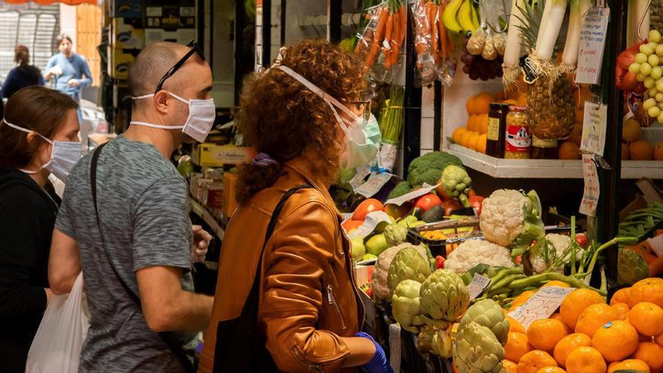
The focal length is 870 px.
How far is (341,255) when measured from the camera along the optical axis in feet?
7.37

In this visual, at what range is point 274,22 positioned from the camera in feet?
20.7

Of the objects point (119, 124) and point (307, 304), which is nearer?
point (307, 304)

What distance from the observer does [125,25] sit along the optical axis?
32.9 feet

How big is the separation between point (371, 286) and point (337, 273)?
1.05 meters

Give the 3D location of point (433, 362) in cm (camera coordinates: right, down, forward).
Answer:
(29, 49, 245)

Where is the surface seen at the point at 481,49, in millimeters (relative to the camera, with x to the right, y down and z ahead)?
(725, -662, 4219)

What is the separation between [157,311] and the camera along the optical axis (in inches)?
93.0

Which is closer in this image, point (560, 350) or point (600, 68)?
point (560, 350)

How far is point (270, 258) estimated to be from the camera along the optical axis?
215 cm

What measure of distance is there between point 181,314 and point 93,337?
0.35 metres

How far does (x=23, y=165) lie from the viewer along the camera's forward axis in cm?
352

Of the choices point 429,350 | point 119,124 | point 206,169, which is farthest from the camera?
point 119,124

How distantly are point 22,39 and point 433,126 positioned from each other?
18.6 m

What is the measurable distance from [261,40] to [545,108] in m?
3.09

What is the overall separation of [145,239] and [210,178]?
13.7ft

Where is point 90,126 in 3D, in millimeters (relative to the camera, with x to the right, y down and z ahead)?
(-4450, -1097, 16109)

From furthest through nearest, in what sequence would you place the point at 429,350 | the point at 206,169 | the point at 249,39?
the point at 249,39 → the point at 206,169 → the point at 429,350

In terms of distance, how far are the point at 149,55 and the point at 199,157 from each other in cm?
390

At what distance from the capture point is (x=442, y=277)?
92.9 inches

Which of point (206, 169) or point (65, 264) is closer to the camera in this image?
point (65, 264)

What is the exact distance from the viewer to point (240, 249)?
7.38ft

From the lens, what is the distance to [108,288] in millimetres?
2525
